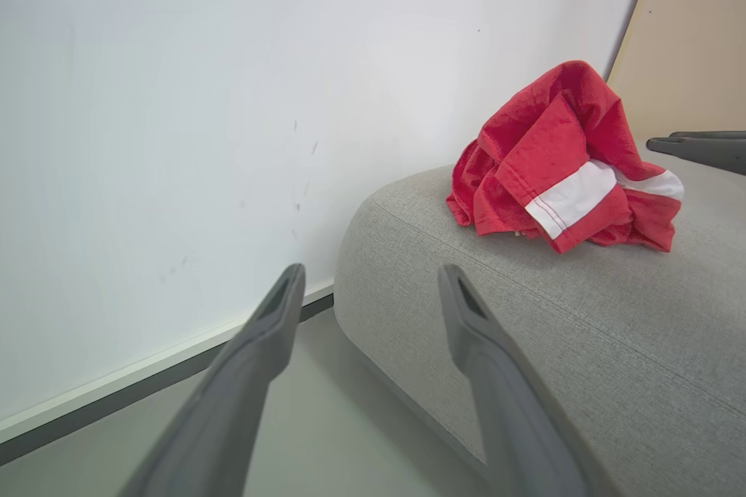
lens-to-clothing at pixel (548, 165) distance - 0.316 m
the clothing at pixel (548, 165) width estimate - 0.205 m
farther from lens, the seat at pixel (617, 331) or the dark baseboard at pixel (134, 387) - The dark baseboard
